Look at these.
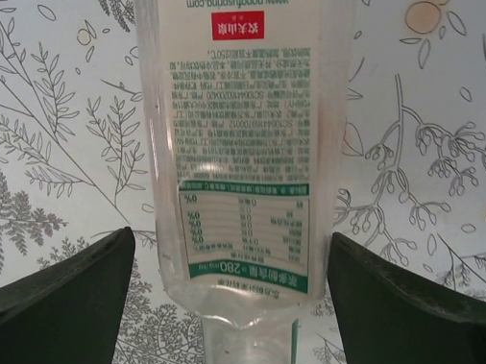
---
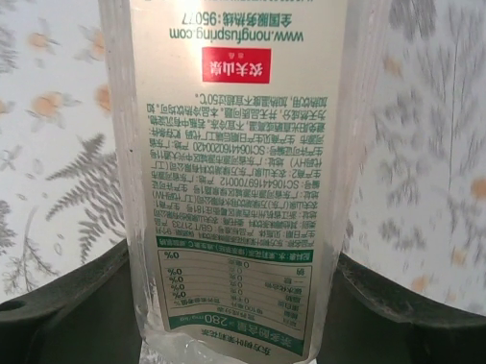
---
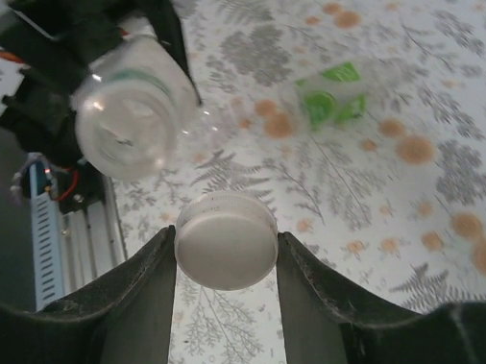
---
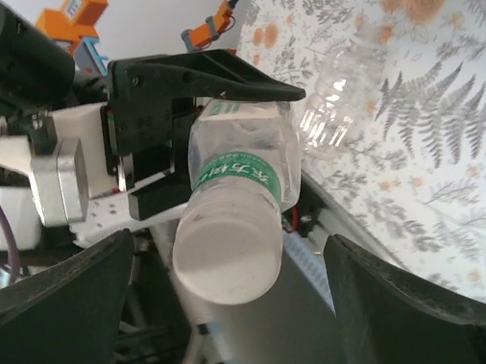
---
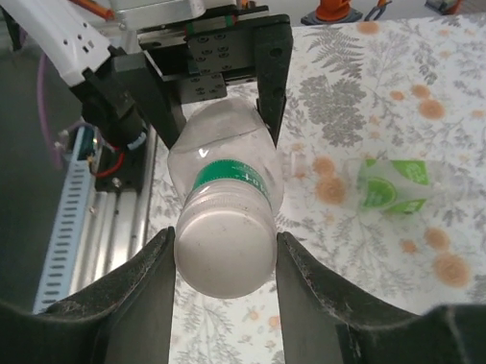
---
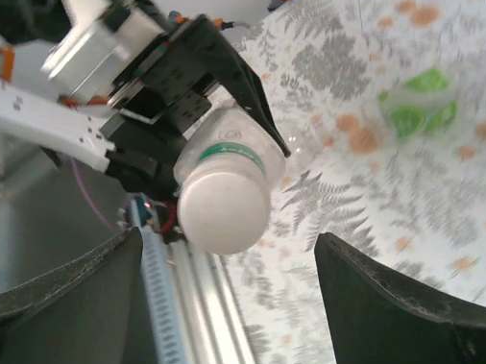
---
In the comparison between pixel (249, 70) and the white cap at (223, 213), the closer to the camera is the white cap at (223, 213).
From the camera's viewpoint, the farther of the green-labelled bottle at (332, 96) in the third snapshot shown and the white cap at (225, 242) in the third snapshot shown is the green-labelled bottle.
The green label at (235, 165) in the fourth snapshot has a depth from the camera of 16.1 centimetres.
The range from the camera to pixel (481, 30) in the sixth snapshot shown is 51.9 centimetres.
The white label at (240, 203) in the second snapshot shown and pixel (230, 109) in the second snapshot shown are 2.1 centimetres apart.
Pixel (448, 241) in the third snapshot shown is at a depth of 39.5 centimetres.
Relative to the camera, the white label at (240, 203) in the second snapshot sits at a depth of 8.2 centimetres.
